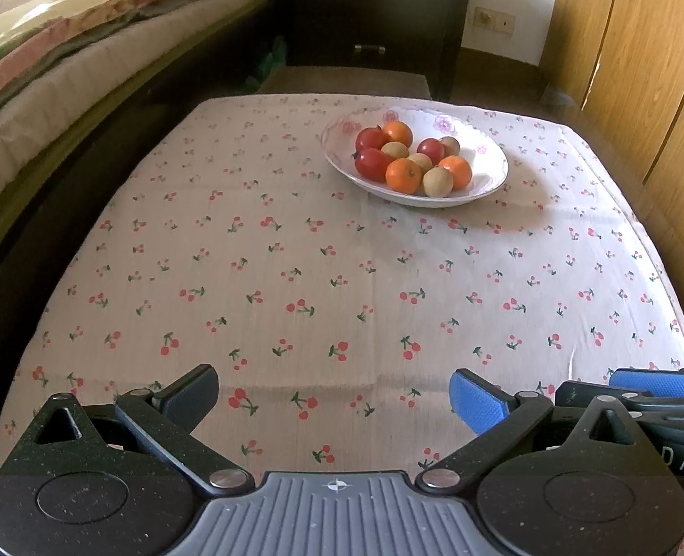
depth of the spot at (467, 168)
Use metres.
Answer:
0.311 metres from the camera.
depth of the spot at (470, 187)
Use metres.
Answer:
0.325 metres from the camera.
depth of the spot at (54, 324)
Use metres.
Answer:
0.218 metres from the camera.
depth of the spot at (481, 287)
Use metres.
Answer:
0.265 metres from the camera.
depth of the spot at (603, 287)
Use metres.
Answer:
0.267 metres from the camera.
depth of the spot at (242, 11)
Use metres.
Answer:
0.635 metres from the camera.
